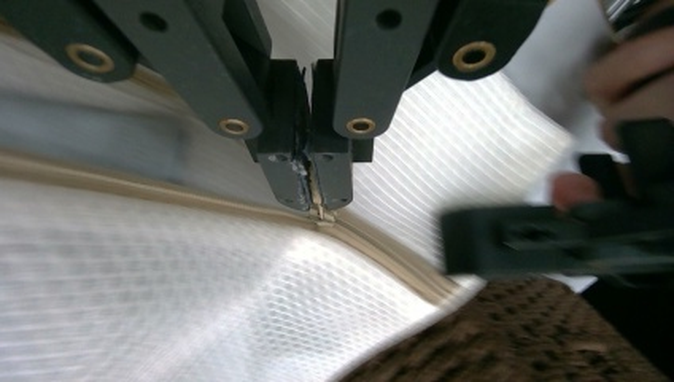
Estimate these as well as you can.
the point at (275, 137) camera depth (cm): 7.6
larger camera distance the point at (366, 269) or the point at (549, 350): point at (549, 350)
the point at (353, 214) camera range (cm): 11.7
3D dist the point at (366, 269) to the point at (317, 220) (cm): 2.4
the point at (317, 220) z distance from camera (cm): 10.9
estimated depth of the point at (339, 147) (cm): 7.6
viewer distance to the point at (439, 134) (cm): 13.9
